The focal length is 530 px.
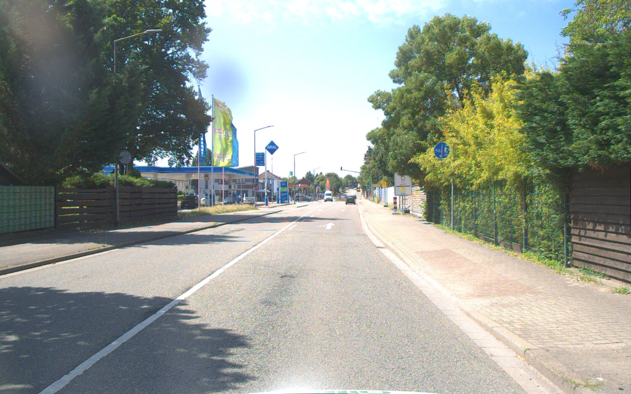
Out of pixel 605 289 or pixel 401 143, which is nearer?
pixel 605 289

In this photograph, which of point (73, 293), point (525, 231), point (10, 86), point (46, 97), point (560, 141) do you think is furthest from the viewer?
point (46, 97)

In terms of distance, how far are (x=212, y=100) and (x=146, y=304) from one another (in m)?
41.6

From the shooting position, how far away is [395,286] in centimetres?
920

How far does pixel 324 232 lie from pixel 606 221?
1356 centimetres

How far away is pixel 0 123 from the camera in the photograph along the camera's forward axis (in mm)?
16436

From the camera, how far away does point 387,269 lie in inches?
443

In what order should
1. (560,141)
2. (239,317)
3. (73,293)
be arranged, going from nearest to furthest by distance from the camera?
(239,317), (73,293), (560,141)

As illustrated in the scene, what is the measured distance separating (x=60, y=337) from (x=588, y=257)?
866 centimetres

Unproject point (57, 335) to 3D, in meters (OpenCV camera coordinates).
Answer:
(-3.01, 1.54, 6.08)

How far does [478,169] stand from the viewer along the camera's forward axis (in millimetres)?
16355

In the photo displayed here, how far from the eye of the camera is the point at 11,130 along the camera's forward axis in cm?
1676

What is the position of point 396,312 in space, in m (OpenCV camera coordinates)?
(1.03, 1.54, 7.19)

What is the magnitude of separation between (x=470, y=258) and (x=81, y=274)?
8360 mm

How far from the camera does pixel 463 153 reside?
60.4 feet

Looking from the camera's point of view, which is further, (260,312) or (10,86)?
(10,86)

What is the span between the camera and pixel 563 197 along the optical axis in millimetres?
10878

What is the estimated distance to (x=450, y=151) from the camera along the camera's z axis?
64.0ft

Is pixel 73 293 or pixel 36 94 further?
pixel 36 94

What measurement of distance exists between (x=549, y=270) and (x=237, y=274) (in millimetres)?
5911

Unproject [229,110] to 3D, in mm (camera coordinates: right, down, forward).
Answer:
(-8184, -7085, 47422)

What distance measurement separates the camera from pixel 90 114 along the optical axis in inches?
695

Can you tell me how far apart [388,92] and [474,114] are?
11.1 metres
